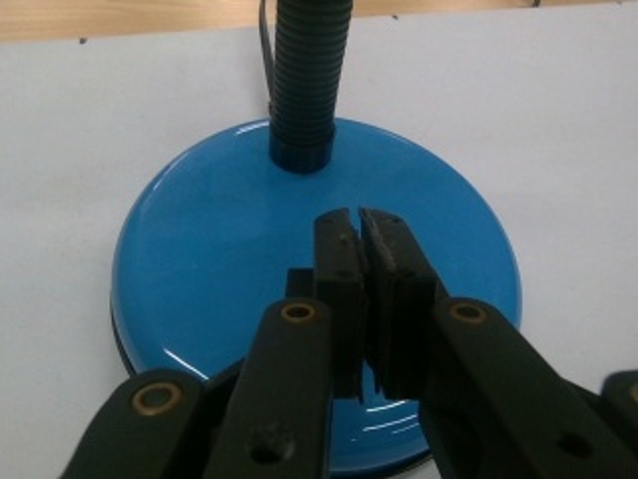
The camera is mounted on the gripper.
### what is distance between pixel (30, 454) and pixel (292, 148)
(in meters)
0.12

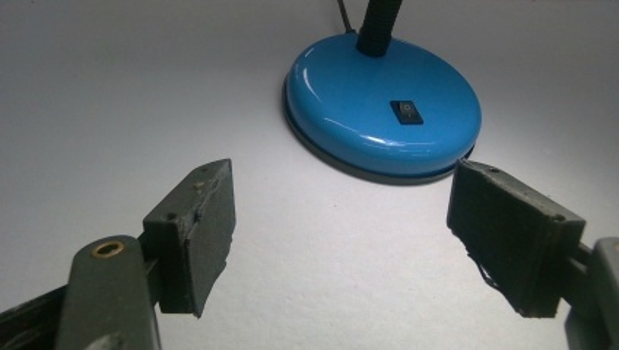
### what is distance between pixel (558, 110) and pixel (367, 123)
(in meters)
0.20

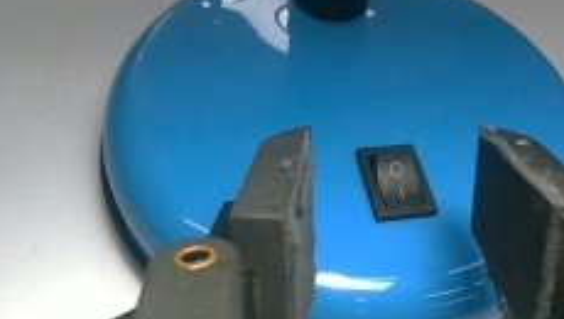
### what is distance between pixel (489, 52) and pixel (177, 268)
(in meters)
0.13

